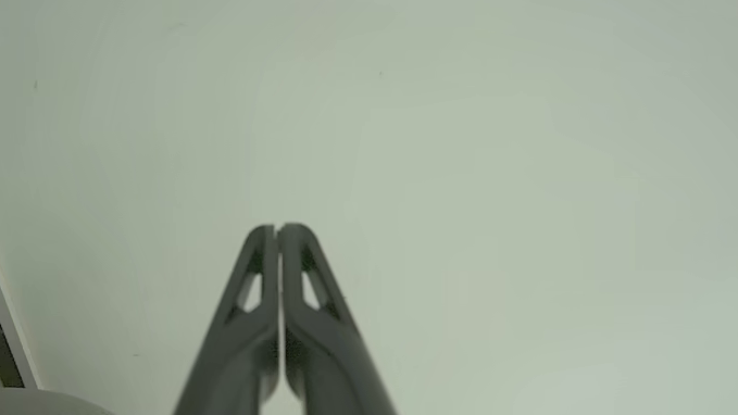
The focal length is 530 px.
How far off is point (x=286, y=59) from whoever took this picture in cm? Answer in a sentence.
It's about 61.4 cm away.

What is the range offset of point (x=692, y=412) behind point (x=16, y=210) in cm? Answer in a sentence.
That's about 41.3 cm.

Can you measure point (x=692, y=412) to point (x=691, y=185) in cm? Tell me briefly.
roughly 52.6 cm

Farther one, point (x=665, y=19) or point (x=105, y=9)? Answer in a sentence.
It would be point (x=665, y=19).

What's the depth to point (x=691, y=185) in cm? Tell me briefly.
About 79.3 cm from the camera.

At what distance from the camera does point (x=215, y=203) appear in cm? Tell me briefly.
About 71.0 cm from the camera.

